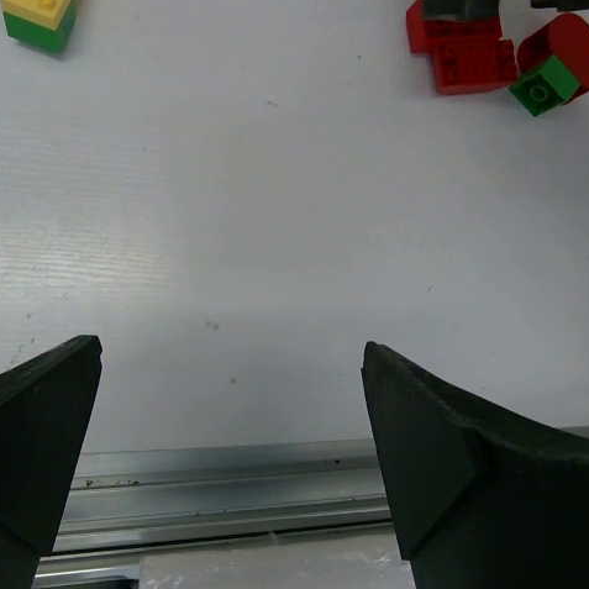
In which direction, right or left, would the yellow lego at (35,14) travel across the frame if it were taken away from the middle?
A. left
B. right
A. left
Sweeping your eyes left to right across the picture, which one do you see second, the green lego at (546,88) or the yellow lego at (35,14)?
A. the green lego
B. the yellow lego
A. the green lego
